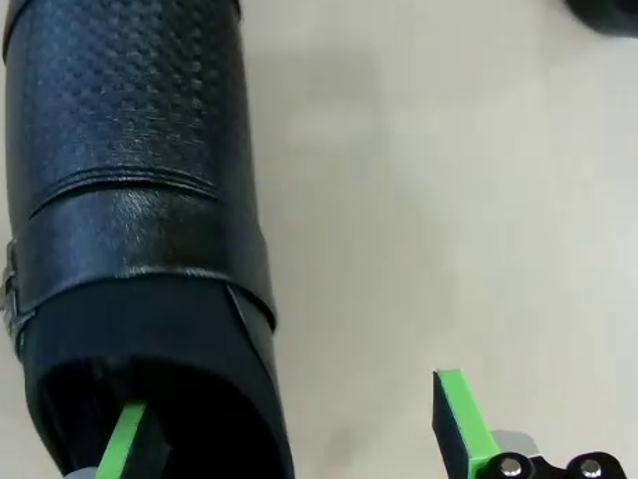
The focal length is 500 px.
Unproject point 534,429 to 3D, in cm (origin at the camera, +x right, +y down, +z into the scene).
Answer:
(12.4, 10.6, 25.3)

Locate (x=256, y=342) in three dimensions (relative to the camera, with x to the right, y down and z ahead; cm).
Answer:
(-1.4, 2.4, 11.5)

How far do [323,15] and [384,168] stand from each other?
6.5cm

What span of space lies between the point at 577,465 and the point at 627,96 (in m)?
0.20

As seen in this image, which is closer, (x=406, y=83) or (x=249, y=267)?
(x=249, y=267)

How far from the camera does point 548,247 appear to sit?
0.22 meters

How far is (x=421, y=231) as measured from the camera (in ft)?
0.69

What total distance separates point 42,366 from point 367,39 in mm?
161

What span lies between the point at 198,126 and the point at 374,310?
123mm

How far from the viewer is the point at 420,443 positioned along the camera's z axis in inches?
9.40

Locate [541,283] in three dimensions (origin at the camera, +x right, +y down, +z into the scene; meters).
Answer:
(0.109, 0.020, 0.228)

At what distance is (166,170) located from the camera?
113mm

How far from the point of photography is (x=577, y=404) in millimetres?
255

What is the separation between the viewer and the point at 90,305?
99mm

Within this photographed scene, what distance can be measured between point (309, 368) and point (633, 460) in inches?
10.21

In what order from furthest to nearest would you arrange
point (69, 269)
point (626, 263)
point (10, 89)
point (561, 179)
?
1. point (626, 263)
2. point (561, 179)
3. point (10, 89)
4. point (69, 269)

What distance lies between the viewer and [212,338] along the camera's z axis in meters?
0.10

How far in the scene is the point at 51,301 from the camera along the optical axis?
100 mm

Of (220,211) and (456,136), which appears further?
(456,136)

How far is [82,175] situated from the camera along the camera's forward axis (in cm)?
10.8

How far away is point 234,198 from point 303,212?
7.6cm

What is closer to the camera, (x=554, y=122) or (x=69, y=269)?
(x=69, y=269)

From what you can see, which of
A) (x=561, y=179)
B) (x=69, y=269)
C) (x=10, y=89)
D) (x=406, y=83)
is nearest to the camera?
(x=69, y=269)
